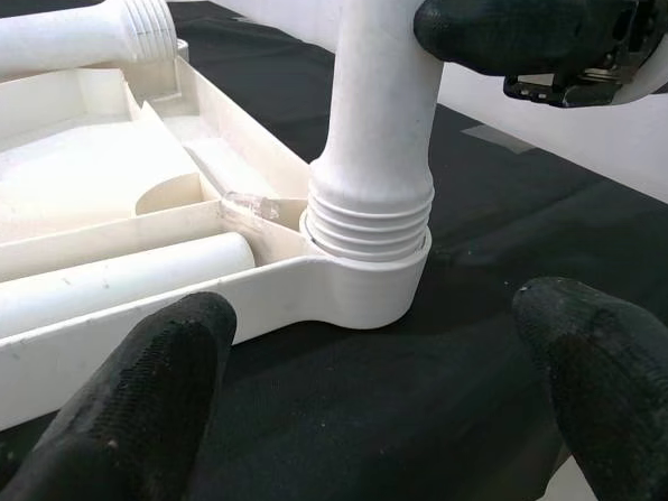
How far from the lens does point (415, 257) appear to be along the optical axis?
0.18 meters

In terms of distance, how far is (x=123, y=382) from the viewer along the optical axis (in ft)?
0.22

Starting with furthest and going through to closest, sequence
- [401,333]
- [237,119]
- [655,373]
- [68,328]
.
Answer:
[237,119] → [401,333] → [68,328] → [655,373]

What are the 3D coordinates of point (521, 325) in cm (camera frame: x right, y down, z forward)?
(3.8, 1.5, 9.2)

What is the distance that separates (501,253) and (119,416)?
22.9 cm

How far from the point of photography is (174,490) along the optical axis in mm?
69

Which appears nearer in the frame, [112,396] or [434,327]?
[112,396]

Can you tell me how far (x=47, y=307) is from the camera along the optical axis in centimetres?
14.6

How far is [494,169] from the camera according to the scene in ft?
1.17

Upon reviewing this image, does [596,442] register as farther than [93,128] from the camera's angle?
No

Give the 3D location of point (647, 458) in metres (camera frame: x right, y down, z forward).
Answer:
(0.042, 0.028, 0.060)

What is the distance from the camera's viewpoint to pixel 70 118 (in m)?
0.31

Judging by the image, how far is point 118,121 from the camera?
327mm

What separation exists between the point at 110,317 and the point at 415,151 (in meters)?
0.11

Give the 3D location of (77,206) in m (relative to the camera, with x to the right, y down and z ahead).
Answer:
(-0.120, -0.020, 0.216)

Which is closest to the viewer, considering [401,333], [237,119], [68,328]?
[68,328]

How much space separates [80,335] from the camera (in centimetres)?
13.5

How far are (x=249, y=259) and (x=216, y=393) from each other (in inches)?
3.73

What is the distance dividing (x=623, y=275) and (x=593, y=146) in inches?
8.20

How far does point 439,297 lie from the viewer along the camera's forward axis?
0.709 feet

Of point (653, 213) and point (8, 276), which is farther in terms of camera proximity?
point (653, 213)

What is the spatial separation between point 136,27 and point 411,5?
0.908 feet

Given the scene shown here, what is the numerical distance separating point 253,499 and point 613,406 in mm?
108
